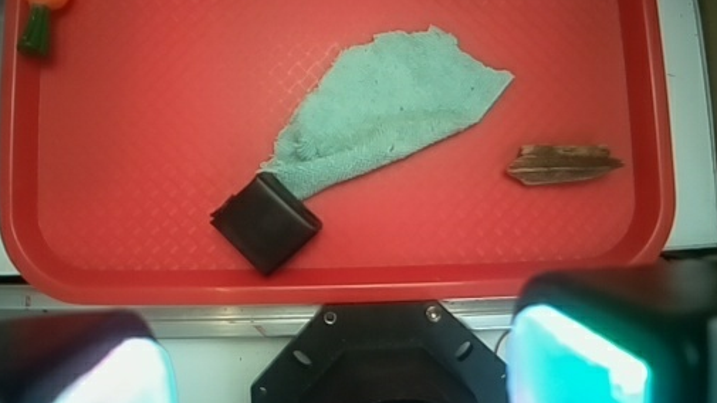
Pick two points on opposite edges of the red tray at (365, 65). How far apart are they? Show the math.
Real size ≈ 41.5 cm
Edges: (4, 65), (660, 65)
Apparent size = 660 − 4 = 656 px
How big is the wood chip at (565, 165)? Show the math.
Real size ≈ 6.9 cm
Edges: (510, 165), (622, 165)
Apparent size = 622 − 510 = 112 px
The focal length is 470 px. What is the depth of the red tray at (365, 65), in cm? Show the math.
Distance = focal length × real size / apparent size = 470 × 41.5 / 656 = 29.7 cm
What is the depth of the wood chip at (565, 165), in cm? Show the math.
Distance = focal length × real size / apparent size = 470 × 6.9 / 112 = 29.0 cm
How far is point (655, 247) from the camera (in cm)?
27.6
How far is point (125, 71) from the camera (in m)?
0.295
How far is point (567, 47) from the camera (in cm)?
29.9
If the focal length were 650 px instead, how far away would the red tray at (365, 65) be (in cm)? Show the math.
Distance = focal length × real size / apparent size = 650 × 41.5 / 656 = 41.1 cm
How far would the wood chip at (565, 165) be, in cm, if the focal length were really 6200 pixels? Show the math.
Distance = focal length × real size / apparent size = 6200 × 6.9 / 112 = 382.0 cm
